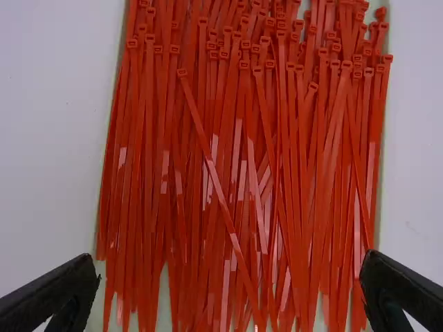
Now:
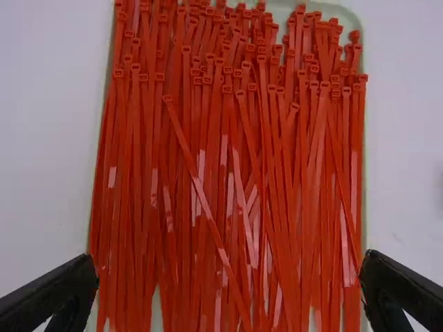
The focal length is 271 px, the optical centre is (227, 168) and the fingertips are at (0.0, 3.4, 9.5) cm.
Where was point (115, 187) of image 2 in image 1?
[125, 167]
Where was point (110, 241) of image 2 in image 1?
[119, 220]
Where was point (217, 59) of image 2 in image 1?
[235, 33]
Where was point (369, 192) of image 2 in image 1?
[385, 180]
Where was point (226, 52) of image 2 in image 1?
[244, 26]
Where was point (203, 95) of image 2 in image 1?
[219, 70]
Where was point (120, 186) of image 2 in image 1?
[130, 166]
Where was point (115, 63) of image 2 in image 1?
[129, 34]
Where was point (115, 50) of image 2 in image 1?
[130, 20]
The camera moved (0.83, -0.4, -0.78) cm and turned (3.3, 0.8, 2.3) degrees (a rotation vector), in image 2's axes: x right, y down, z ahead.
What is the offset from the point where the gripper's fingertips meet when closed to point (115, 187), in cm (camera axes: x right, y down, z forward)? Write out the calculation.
Same point in image 1: (125, 167)
Lens distortion: small
Without the rotation = (125, 167) rotated by (-3.3, -0.8, -2.3) degrees = (121, 187)
Shift in x = 121 - 115 = 6 px, too small to triangulate
Estimated depth ≈ 23.9 cm
Right of the camera = (x - centre x) * depth / focal length = (115 - 227) * 23.9 / 271 = -9.9 cm
Down from the camera = (y - centre y) * depth / focal length = (187 - 168) * 23.9 / 271 = 1.7 cm
Offset = (right, down, depth) - fingertips = (-9.9, 1.7, 23.9) - (0.0, 3.4, 9.5) = (-9.9, -1.7, 14.4) cm
Between the fingers? no
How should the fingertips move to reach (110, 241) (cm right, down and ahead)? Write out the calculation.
Same point in image 1: (119, 220)
Lens distortion: small
Without the rotation = (119, 220) rotated by (-3.3, -0.8, -2.3) degrees = (116, 241)
Shift in x = 116 - 110 = 6 px, too small to triangulate
Estimated depth ≈ 23.3 cm
Right of the camera = (x - centre x) * depth / focal length = (110 - 227) * 23.3 / 271 = -10.1 cm
Down from the camera = (y - centre y) * depth / focal length = (241 - 168) * 23.3 / 271 = 6.3 cm
Offset = (right, down, depth) - fingertips = (-10.1, 6.3, 23.3) - (0.0, 3.4, 9.5) = (-10.1, 2.9, 13.8) cm
Between the fingers? no
